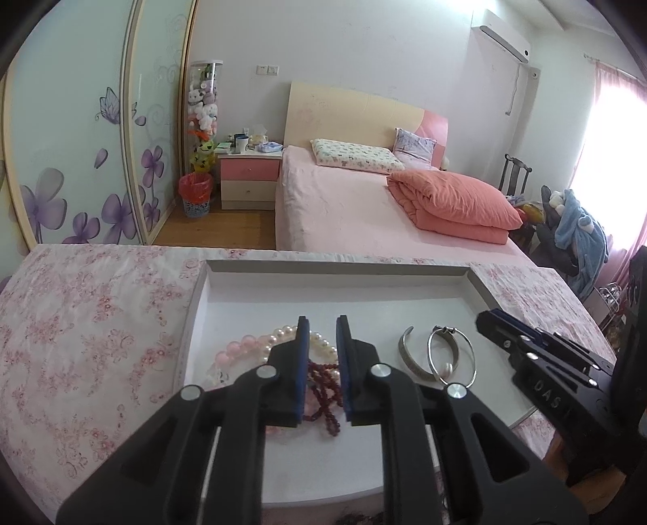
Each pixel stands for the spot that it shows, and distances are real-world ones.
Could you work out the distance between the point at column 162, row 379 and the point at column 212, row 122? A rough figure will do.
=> Roughly 1.9 meters in a straight line.
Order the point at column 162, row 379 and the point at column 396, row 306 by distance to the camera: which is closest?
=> The nearer one is the point at column 162, row 379.
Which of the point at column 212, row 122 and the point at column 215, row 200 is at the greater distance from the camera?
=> The point at column 215, row 200 is deeper.
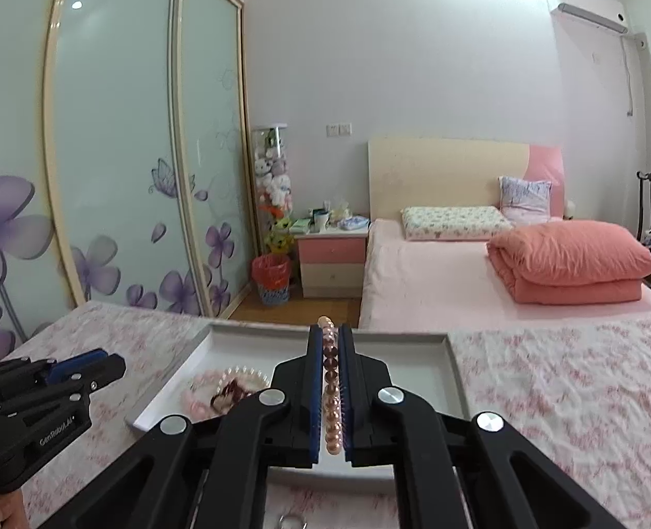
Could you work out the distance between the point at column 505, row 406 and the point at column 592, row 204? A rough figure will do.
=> Roughly 2.7 meters in a straight line.
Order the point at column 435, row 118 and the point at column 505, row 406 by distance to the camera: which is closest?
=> The nearer one is the point at column 505, row 406.
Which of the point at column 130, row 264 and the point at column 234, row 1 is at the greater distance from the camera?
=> The point at column 234, row 1 is deeper.
